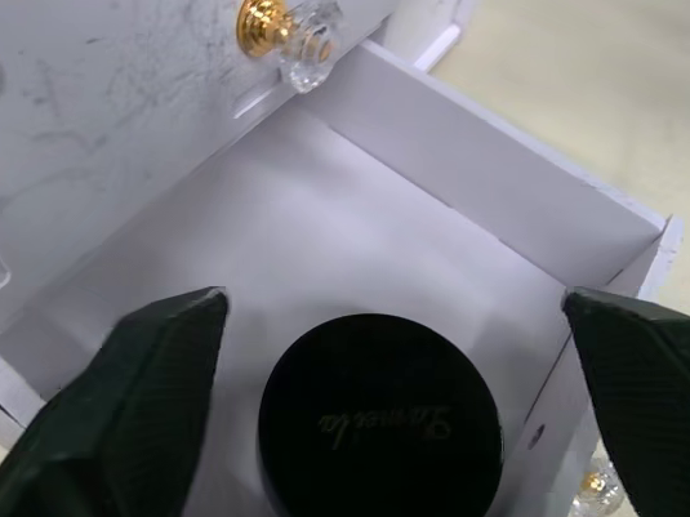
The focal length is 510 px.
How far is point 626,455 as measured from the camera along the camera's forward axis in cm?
7.5

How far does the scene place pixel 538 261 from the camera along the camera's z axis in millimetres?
175

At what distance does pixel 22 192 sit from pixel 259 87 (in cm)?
6.0

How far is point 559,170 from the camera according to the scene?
15.1 centimetres

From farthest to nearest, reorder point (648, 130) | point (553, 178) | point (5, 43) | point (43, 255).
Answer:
point (648, 130)
point (553, 178)
point (43, 255)
point (5, 43)

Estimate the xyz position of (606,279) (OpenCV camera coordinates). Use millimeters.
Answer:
(84, 7, 161)

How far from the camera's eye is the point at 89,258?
10.3 cm

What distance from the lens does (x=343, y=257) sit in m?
0.172

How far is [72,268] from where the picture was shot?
0.100 meters

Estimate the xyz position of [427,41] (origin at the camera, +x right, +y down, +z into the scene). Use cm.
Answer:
(4.1, -10.8, 25.3)

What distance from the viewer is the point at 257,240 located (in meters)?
0.171

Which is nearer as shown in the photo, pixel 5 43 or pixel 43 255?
pixel 5 43

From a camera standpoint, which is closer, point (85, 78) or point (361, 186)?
point (85, 78)

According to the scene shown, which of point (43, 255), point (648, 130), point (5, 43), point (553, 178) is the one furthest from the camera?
point (648, 130)

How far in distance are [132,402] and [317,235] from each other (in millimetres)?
120

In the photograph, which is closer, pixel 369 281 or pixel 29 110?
pixel 29 110

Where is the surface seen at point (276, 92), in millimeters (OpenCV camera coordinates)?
(-17, -42, 130)

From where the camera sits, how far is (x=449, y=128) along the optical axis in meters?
0.164

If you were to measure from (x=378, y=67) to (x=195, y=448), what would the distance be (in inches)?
5.20

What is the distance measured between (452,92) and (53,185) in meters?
0.119

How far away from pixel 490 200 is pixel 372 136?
0.161 feet

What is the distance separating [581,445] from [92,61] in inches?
4.34

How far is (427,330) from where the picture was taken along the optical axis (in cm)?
10.6
